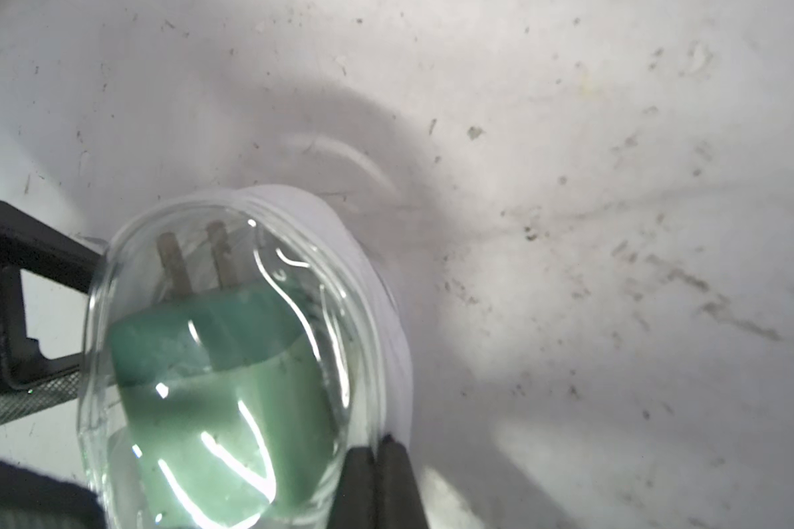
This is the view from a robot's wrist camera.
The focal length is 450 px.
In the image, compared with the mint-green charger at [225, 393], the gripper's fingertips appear lower.
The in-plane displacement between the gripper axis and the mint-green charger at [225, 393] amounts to 3.2 centimeters to the left and 1.4 centimeters up.
